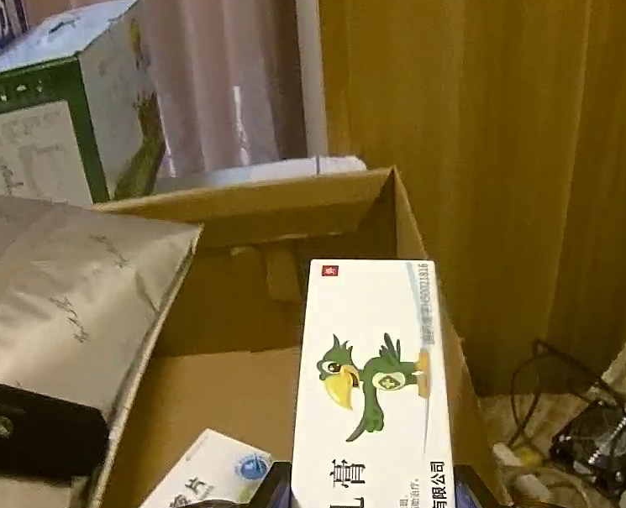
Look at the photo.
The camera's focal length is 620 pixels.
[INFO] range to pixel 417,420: 14 cm
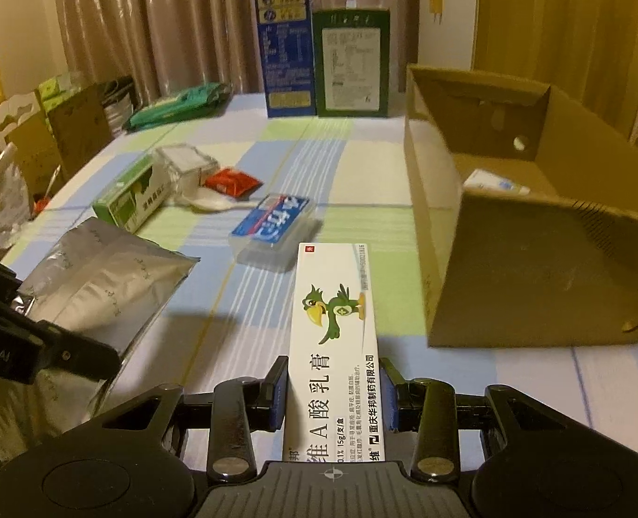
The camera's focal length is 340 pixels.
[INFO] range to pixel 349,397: 12 cm
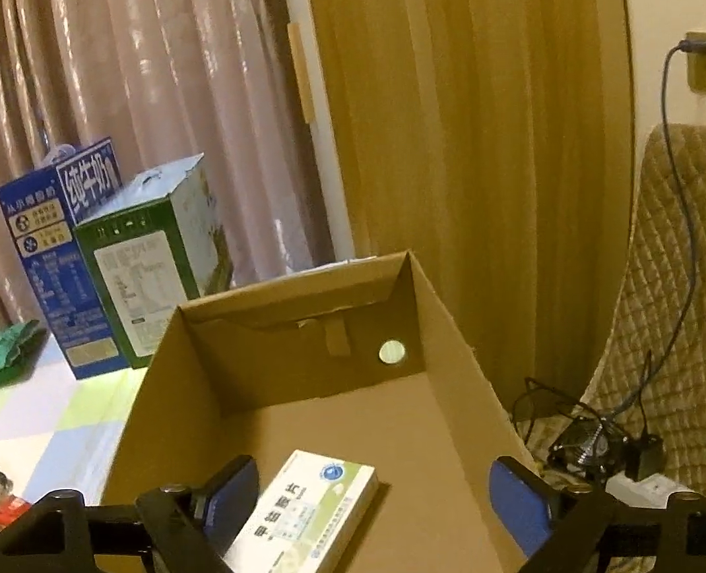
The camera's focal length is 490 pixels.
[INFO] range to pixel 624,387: 73 cm
